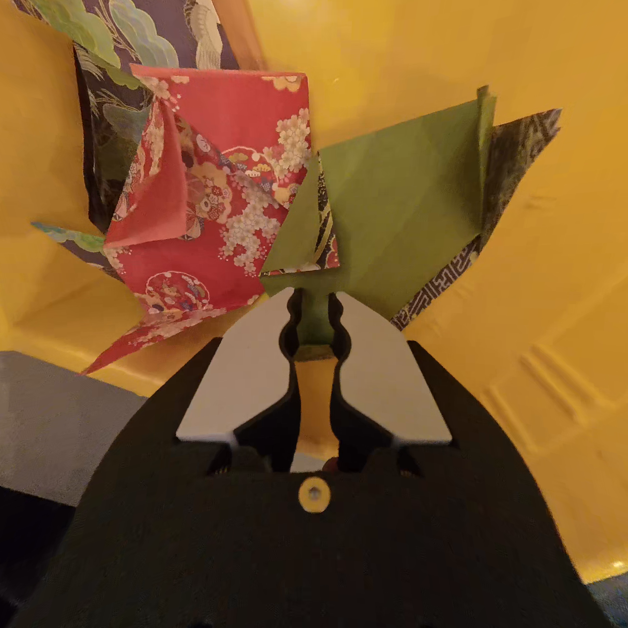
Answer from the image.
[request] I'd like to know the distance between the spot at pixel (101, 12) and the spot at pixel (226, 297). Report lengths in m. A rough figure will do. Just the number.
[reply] 0.10
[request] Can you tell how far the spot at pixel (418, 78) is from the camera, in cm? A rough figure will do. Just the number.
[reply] 10
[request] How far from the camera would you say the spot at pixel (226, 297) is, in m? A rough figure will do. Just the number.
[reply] 0.14
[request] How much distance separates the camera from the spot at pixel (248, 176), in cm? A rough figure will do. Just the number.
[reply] 11
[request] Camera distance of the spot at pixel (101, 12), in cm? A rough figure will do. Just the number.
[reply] 8
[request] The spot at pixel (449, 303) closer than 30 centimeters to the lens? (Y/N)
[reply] Y
